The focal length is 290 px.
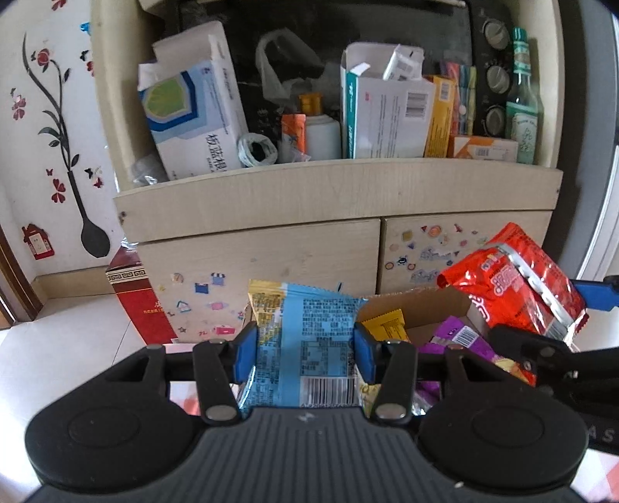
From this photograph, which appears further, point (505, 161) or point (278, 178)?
point (505, 161)

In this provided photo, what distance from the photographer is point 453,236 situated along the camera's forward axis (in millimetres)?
298

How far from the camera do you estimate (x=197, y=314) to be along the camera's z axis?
1.100ft

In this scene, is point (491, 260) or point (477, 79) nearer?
point (491, 260)

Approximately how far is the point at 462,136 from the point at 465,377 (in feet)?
0.954

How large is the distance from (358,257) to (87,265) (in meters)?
1.005

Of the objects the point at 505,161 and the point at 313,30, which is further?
the point at 505,161

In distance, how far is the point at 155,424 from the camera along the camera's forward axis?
5.0 centimetres

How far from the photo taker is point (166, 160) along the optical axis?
0.257 metres

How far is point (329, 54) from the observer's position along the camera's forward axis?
272mm

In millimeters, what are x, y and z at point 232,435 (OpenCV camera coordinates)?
(-15, 37, 51)

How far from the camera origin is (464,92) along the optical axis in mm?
275

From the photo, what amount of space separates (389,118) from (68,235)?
1.057 meters

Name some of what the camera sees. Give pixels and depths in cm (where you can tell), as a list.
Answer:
- beige cabinet (310, 255): 29.8 cm
- light blue snack packet (310, 341): 14.0 cm
- red packet (514, 286): 12.2 cm
- open cardboard box (417, 306): 32.6 cm
- red carton (135, 302): 53.6 cm
- glass bottle (522, 112)

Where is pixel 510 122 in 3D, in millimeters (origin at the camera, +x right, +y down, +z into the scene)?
(269, -182, 278)

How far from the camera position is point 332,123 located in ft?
0.848

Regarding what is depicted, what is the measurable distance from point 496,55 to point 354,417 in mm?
437

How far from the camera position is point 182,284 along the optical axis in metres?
0.309
